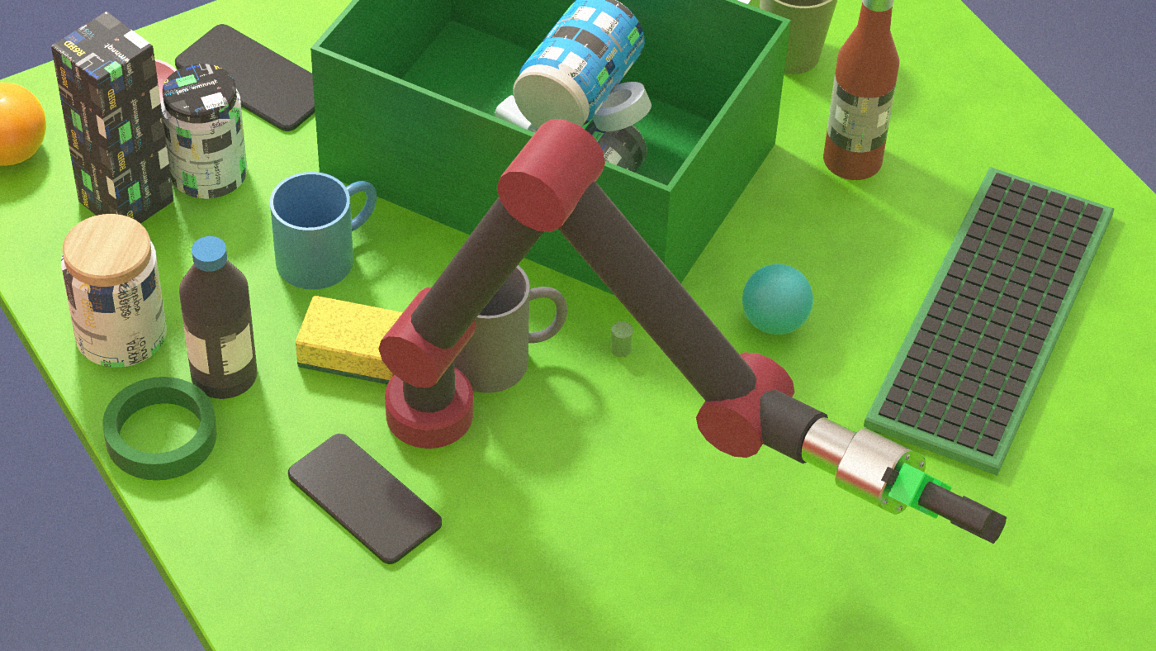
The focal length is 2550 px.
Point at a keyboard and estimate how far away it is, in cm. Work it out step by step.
Position in the image: (990, 320)
Edges: (928, 290), (1054, 346)
Apparent size = sqrt((1054 - 928)**2 + (346 - 290)**2) = 138 px
Actual size ~ 13.0 cm
Distance from the camera = focal length * actual size / apparent size = 2550 * 13.0 / 138 = 240.2 cm
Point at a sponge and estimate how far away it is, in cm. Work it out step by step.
Position in the image: (344, 339)
Edges: (341, 375), (355, 303)
Apparent size = sqrt((355 - 341)**2 + (375 - 303)**2) = 73 px
Actual size ~ 6.9 cm
Distance from the camera = focal length * actual size / apparent size = 2550 * 6.9 / 73 = 241.0 cm
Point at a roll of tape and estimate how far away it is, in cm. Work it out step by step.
Position in the image: (623, 107)
Edges: (592, 119), (647, 94)
Apparent size = sqrt((647 - 592)**2 + (119 - 94)**2) = 60 px
Actual size ~ 5.7 cm
Distance from the camera = focal length * actual size / apparent size = 2550 * 5.7 / 60 = 242.2 cm
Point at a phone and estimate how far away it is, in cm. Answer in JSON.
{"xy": [365, 498], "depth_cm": 227.0}
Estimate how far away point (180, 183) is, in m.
2.499
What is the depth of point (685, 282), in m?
2.458
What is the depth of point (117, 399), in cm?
231.5
